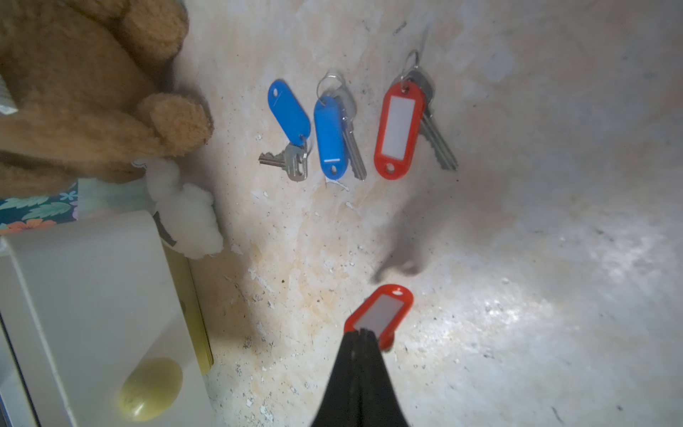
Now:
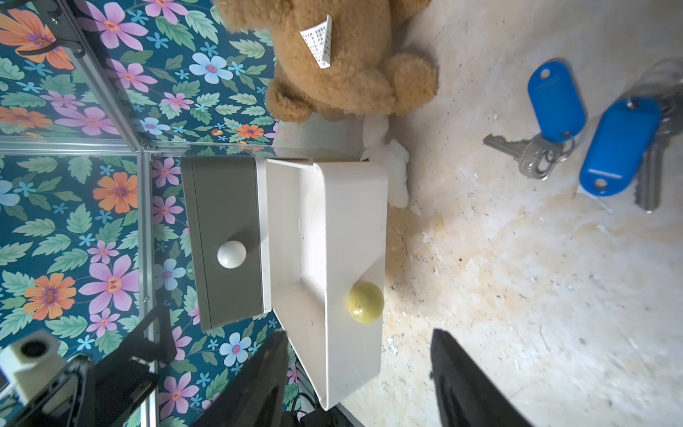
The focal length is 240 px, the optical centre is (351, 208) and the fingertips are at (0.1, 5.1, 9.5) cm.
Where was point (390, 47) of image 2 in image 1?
[149, 90]
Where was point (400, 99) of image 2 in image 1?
[167, 139]
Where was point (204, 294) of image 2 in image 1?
out of view
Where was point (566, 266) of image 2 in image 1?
[344, 247]
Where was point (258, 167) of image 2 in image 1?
out of view
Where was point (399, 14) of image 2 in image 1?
[145, 56]
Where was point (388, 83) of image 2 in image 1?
[143, 123]
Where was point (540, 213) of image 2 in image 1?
[314, 209]
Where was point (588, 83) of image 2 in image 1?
[300, 93]
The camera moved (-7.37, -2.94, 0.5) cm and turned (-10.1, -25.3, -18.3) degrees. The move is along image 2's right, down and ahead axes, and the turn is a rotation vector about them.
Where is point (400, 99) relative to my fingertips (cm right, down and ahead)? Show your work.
In image 1: (167, 139)
Lens distortion: small
Without the rotation = (167, 139) rotated by (10.1, 25.3, 18.3) degrees = (322, 74)
Shift in x = 322 - 400 = -78 px
Pixels from centre = 322 - 351 = -29 px
Depth = (focal length × move right - pixels from centre × move ahead) / shift = (240 × (-7.37) - (-29) × 0.5) / (-78) = (-1768.8 - (-14.5)) / (-78) = -1754.3 / (-78) = 22.5 cm
Right of the camera ≈ 4.5 cm
Down from the camera ≈ -9.6 cm
From the fingertips = (right, down, depth) - fingertips = (4.5, -9.6, 22.5) - (0.1, 5.1, 9.5) = (4.4, -14.7, 13.0) cm
Is that point where the fingertips would close? no
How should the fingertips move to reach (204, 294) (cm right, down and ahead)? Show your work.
In image 1: out of view, so can't triangulate
Depth ≈ 28.0 cm
Right of the camera ≈ -17.4 cm
Down from the camera ≈ 9.5 cm
From the fingertips = (right, down, depth) - fingertips = (-17.4, 9.5, 28.0) - (0.1, 5.1, 9.5) = (-17.5, 4.4, 18.5) cm
Is that point where the fingertips would close? no
